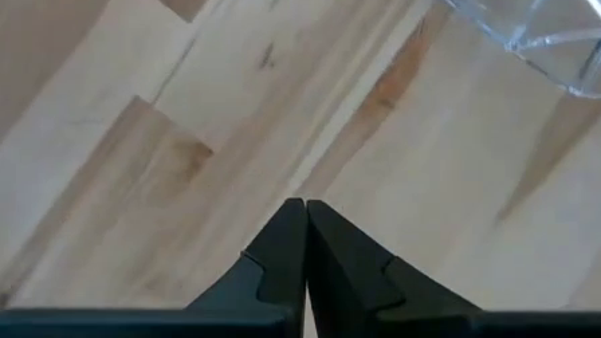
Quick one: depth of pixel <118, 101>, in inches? 7.4in
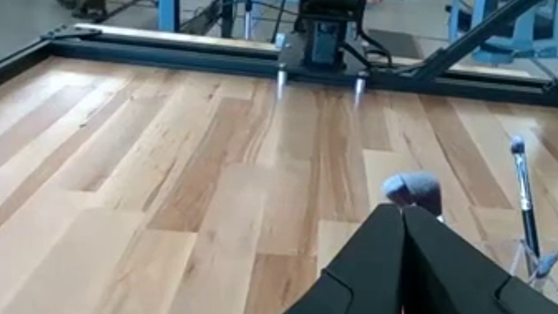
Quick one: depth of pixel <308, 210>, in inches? 17.6in
